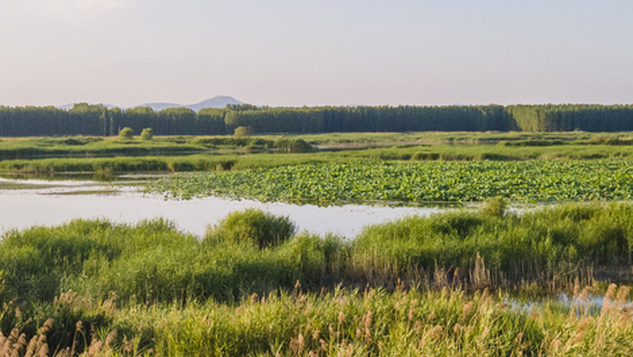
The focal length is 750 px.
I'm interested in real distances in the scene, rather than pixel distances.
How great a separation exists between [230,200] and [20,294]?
2125 cm

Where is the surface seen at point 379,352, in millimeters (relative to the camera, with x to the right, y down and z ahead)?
(693, 1951, 8506)

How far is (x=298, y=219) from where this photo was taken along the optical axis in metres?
26.6

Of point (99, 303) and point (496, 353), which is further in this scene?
point (99, 303)

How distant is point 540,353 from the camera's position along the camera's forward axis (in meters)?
8.03

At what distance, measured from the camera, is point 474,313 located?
1045cm

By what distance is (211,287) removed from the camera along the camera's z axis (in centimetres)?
1462

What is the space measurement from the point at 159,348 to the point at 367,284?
26.2 ft

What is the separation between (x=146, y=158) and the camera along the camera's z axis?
5613 cm

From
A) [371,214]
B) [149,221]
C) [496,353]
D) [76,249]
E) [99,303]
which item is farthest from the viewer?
[371,214]

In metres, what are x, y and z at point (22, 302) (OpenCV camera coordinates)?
(-4.36, 1.83, 10.73)

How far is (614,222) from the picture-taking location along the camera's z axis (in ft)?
64.6

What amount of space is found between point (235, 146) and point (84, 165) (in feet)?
87.0

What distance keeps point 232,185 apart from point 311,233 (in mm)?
18352

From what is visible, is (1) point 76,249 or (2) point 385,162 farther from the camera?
(2) point 385,162

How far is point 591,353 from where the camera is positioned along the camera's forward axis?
24.4 ft

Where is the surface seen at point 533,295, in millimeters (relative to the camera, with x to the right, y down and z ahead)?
(4455, 2425, 15996)

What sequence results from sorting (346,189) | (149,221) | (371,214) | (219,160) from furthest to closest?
(219,160), (346,189), (371,214), (149,221)

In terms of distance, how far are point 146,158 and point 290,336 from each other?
159ft

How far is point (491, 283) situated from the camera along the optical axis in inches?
667

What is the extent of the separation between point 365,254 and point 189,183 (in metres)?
24.7

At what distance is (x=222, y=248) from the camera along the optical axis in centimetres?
1679

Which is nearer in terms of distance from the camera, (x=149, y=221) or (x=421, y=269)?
(x=421, y=269)
